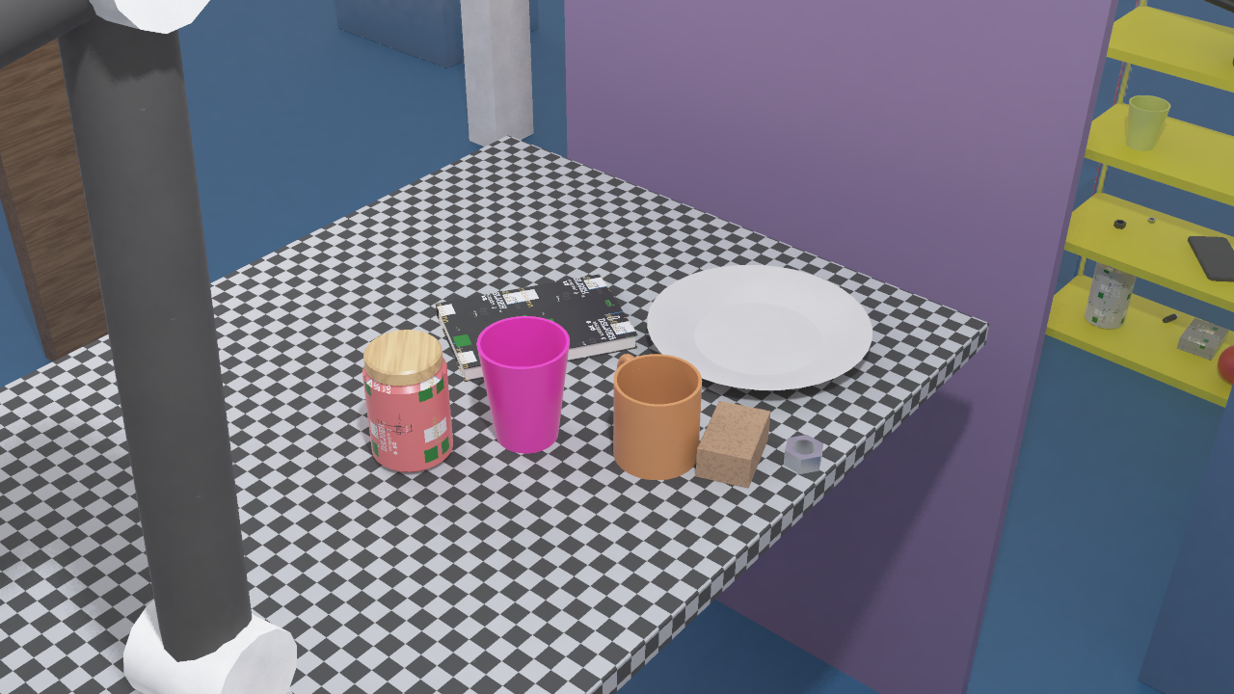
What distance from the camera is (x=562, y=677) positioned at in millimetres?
1027

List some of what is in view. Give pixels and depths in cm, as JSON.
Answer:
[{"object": "book", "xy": [551, 301], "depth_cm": 142.1}, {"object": "mug", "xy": [656, 427], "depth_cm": 117.9}]

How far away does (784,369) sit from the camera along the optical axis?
4.408 ft

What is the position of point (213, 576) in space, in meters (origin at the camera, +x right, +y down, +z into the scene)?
(-0.248, 0.141, 0.843)

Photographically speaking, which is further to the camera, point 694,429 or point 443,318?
point 443,318

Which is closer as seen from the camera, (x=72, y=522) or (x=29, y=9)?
(x=29, y=9)

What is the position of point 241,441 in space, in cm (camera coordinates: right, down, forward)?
(-34.3, 8.7, 125.5)

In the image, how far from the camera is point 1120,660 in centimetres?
204.2

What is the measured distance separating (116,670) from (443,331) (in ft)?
1.623

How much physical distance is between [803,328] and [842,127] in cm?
30.6

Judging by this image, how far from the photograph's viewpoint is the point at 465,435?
1264mm

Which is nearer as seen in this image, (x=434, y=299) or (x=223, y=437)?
(x=223, y=437)

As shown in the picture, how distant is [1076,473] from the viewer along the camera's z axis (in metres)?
2.395

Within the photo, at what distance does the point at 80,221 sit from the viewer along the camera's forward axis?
255.5 centimetres

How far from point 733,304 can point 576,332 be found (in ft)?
0.584

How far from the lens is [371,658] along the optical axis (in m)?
1.041

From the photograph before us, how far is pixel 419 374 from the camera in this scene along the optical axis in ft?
3.810

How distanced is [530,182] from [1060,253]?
2.037 feet
